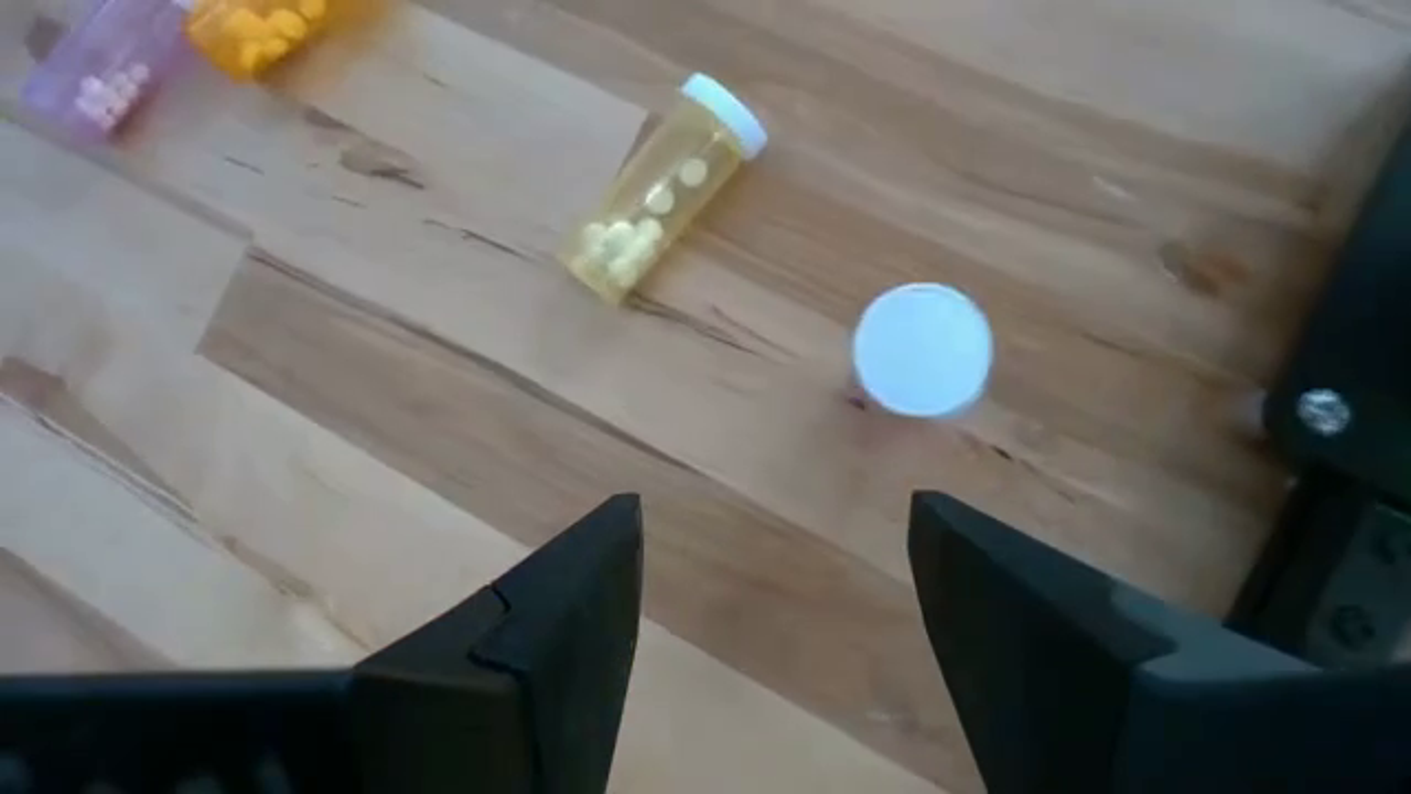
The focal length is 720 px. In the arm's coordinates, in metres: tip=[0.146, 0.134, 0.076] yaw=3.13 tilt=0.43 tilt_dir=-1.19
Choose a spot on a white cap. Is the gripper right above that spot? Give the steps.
White cap: at (922, 342)
Where the gripper would land: (815, 475)
Gap right in the picture ~ 0.023 m
Gap up in the picture ~ 0.030 m
Picture right, in the arm's axes = (cos(yaw), sin(yaw)) = (cos(3.13), sin(3.13)) = (-1.000, 0.012)
Picture up, in the arm's axes = (-sin(yaw), cos(yaw)) = (-0.012, -1.000)
Move = gap right * picture right + gap up * picture up = 0.023 * (-1.000, 0.012) + 0.030 * (-0.012, -1.000) = (-0.023, -0.030) m
Goal = tip + move = (0.146, 0.134) + (-0.023, -0.030) = (0.123, 0.104) m
Distance to move = sqrt((-0.023)**2 + (-0.030)**2) = 0.038 m
Lined up (within 0.02 m)? 0.038 >= 0.02, so no
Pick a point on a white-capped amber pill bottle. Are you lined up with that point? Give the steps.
White-capped amber pill bottle: at (708, 135)
Where the gripper would land: (815, 475)
Gap right in the picture ~ -0.030 m
Gap up in the picture ~ 0.096 m
Picture right, in the arm's axes = (cos(yaw), sin(yaw)) = (cos(3.13), sin(3.13)) = (-1.000, 0.012)
Picture up, in the arm's axes = (-sin(yaw), cos(yaw)) = (-0.012, -1.000)
Move = gap right * picture right + gap up * picture up = -0.030 * (-1.000, 0.012) + 0.096 * (-0.012, -1.000) = (0.029, -0.096) m
Goal = tip + move = (0.146, 0.134) + (0.029, -0.096) = (0.175, 0.038) m
Distance to move = sqrt(0.029**2 + (-0.096)**2) = 0.100 m
Lined up (within 0.02 m)? 0.100 >= 0.02, so no
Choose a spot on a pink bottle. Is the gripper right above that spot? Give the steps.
Pink bottle: at (115, 56)
Where the gripper would land: (815, 475)
Gap right in the picture ~ -0.241 m
Gap up in the picture ~ 0.140 m
Picture right, in the arm's axes = (cos(yaw), sin(yaw)) = (cos(3.13), sin(3.13)) = (-1.000, 0.012)
Picture up, in the arm's axes = (-sin(yaw), cos(yaw)) = (-0.012, -1.000)
Move = gap right * picture right + gap up * picture up = -0.241 * (-1.000, 0.012) + 0.140 * (-0.012, -1.000) = (0.239, -0.143) m
Goal = tip + move = (0.146, 0.134) + (0.239, -0.143) = (0.385, -0.009) m
Distance to move = sqrt(0.239**2 + (-0.143)**2) = 0.279 m
Lined up (within 0.02 m)? 0.279 >= 0.02, so no
